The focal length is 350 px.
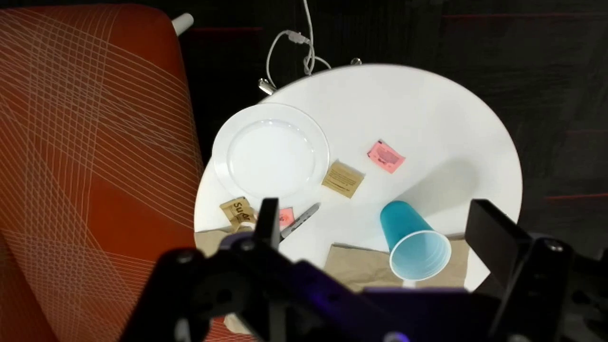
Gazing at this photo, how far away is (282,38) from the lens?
3.883 ft

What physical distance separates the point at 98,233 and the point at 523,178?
62.68 inches

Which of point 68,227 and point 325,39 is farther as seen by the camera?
point 325,39

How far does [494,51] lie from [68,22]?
1280 millimetres

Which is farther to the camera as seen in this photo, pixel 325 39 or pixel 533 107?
pixel 533 107

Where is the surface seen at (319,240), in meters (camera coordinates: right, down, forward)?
(0.023, 0.127, 0.648)

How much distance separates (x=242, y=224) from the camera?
608 millimetres

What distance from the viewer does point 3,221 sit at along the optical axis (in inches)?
33.20

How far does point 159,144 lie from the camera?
0.802 meters

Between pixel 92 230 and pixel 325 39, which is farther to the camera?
pixel 325 39

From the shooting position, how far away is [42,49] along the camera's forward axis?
699 mm

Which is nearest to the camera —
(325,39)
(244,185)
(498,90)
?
(244,185)

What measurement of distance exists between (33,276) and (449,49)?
1.447 m

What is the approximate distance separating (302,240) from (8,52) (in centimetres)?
69.1

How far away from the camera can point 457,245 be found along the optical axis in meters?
0.691

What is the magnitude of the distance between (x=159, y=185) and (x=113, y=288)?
358 mm

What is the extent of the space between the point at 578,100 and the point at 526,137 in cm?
22.6

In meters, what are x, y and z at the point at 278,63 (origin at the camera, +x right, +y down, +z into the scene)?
(-0.101, -0.380, 1.222)

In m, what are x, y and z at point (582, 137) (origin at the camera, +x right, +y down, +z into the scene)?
(1.135, -0.143, 1.439)

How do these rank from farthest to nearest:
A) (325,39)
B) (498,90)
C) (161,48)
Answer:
(498,90)
(325,39)
(161,48)

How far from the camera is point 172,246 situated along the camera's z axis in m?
0.921

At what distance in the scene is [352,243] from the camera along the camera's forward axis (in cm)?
65.6

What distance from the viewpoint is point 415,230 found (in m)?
0.522
